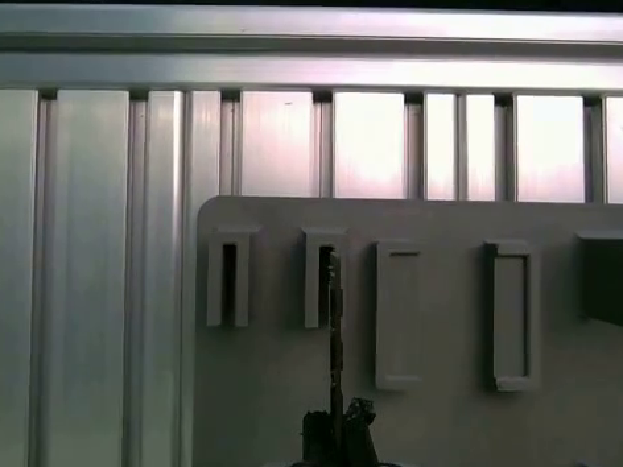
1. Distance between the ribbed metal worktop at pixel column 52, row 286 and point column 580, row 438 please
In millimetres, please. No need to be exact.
231 millimeters.
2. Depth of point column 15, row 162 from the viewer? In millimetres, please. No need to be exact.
218 millimeters.
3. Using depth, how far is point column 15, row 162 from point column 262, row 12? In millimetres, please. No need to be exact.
124 millimeters.
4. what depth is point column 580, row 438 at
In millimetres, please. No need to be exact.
222 millimeters.
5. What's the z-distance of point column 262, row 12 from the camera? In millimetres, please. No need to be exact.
223 millimeters.
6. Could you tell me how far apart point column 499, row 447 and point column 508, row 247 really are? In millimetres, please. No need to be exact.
84 millimeters.
